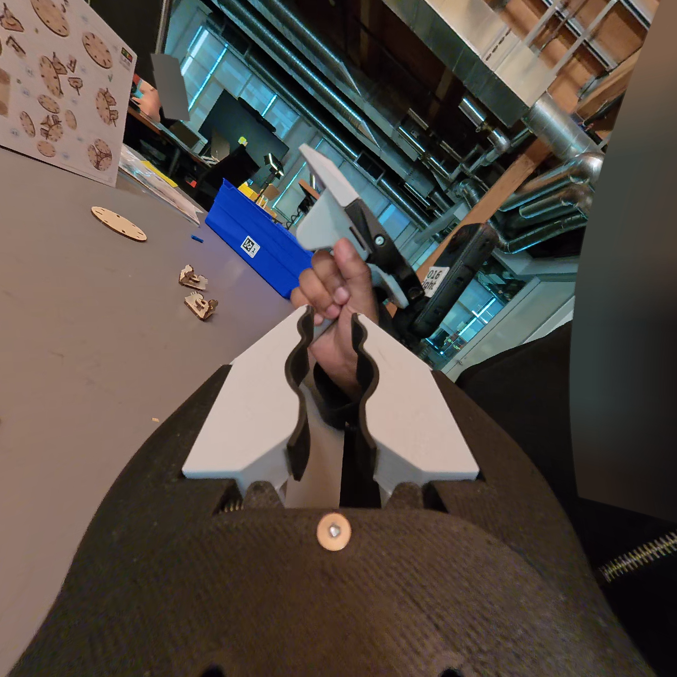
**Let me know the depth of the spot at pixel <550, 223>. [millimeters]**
3208 mm

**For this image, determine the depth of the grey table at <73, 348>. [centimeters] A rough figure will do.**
16 cm

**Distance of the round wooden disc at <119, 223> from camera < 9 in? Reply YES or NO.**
NO

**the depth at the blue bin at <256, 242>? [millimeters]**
601 mm

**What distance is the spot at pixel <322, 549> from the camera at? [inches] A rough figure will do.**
2 in

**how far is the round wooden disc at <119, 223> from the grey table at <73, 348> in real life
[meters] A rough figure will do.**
0.23 m

